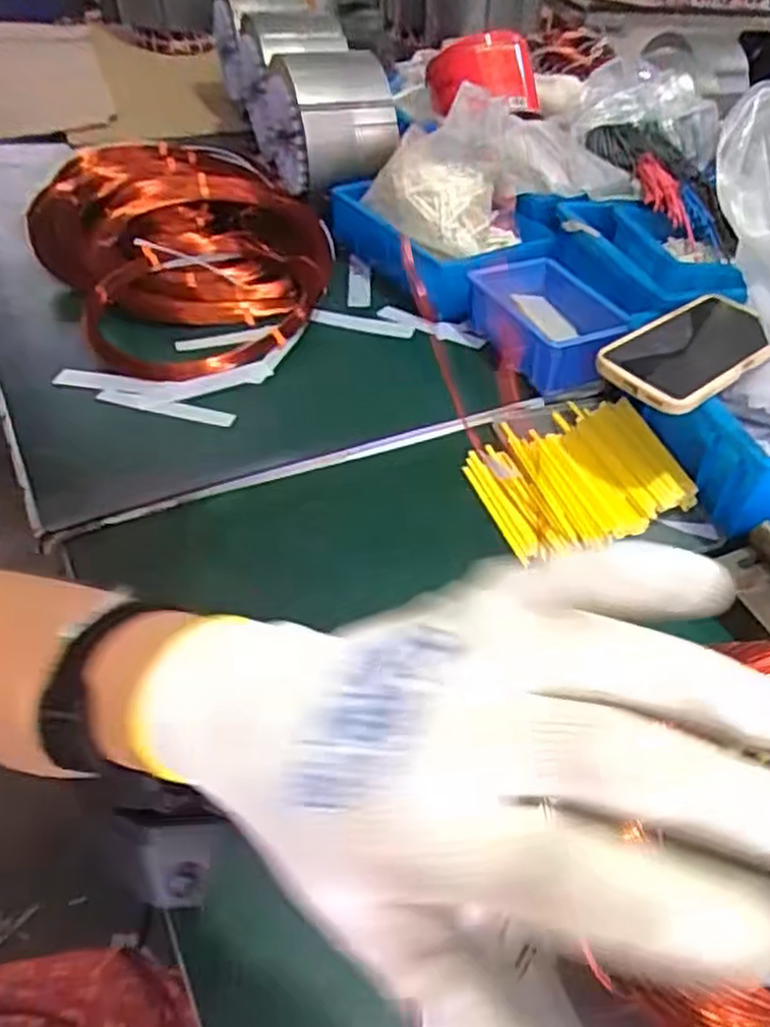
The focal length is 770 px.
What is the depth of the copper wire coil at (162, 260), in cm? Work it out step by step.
Edges: (33, 252), (334, 252)
Actual size: about 28.5 cm
Apparent size = 334 - 33 = 301 px
Distance from the camera = focal length * actual size / apparent size = 770 * 28.5 / 301 = 72.9 cm
